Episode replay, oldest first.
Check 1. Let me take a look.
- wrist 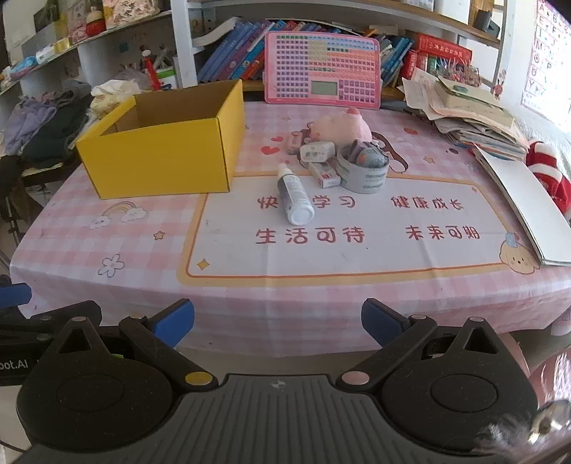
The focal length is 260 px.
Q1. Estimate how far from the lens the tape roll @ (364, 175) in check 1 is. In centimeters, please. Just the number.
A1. 36.0

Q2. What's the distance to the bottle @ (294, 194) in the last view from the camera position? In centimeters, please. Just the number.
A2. 33.1

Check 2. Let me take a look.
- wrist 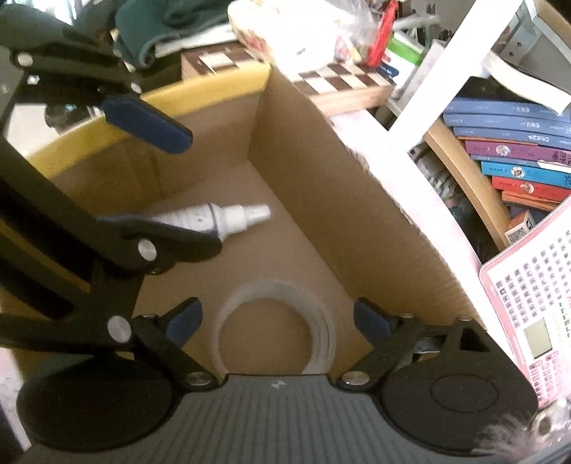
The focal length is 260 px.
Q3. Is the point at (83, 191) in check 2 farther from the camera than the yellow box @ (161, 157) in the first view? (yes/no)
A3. no

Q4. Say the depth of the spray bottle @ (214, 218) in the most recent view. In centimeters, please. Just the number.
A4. 20.4

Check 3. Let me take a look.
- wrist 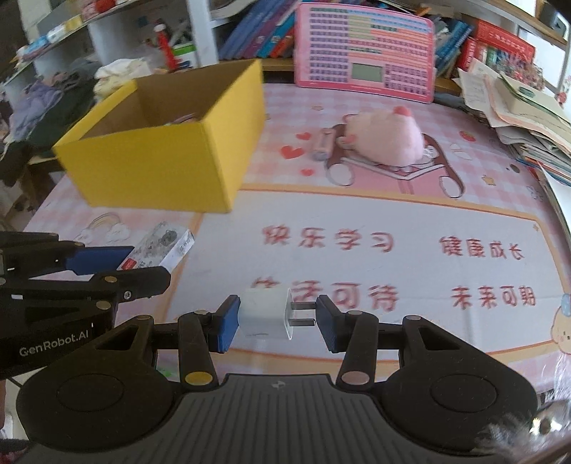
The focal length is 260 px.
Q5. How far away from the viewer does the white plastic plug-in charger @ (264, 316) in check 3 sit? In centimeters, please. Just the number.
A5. 12.9

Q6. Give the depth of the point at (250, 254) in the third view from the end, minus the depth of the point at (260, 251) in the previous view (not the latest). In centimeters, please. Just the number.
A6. 7.6

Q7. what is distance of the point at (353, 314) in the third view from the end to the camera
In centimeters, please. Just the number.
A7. 27.5

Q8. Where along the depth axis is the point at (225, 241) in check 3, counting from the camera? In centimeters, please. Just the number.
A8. 28.0

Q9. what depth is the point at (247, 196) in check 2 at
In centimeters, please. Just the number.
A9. 25.5

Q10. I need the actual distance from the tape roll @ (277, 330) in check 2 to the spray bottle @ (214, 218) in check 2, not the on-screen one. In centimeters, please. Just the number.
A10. 10.4

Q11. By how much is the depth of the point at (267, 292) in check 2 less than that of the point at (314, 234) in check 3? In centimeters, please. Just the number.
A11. 5.6

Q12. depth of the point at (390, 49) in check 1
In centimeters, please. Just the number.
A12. 59.3

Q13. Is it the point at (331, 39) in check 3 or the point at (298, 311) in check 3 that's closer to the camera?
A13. point at (298, 311) in check 3

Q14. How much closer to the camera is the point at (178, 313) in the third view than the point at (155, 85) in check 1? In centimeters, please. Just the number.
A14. 41.5

